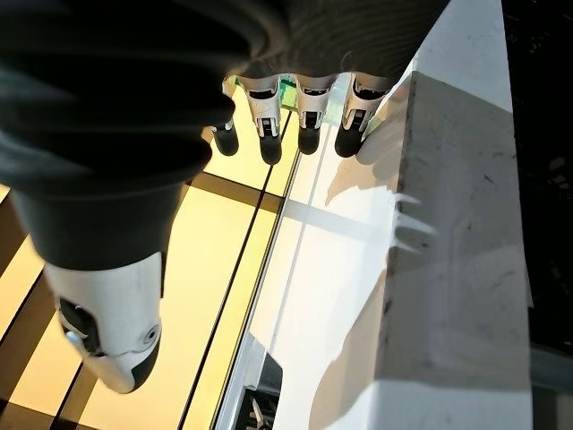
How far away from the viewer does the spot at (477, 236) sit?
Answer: 7.4 cm
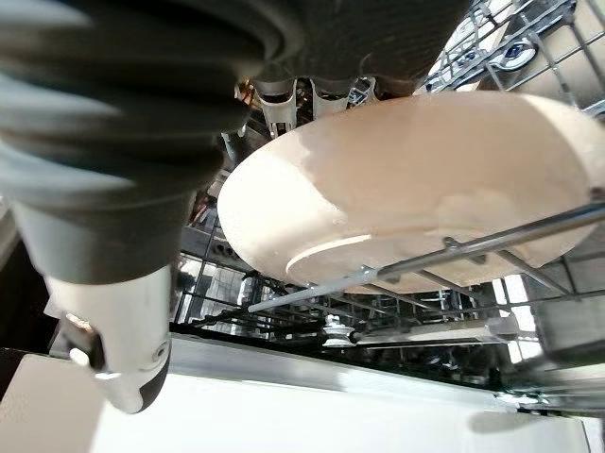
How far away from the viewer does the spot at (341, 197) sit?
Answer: 9.4 cm
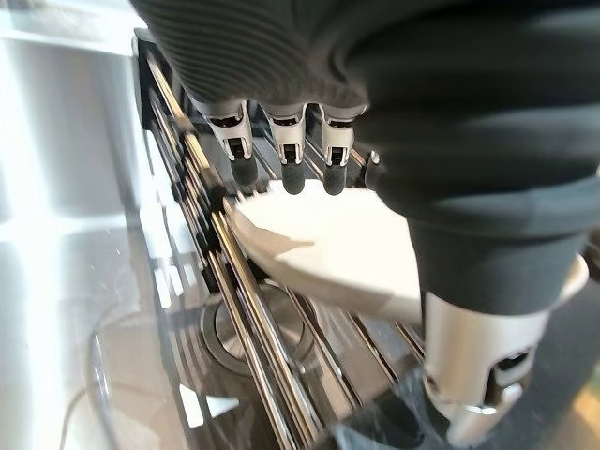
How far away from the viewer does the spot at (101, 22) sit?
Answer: 33.4 cm
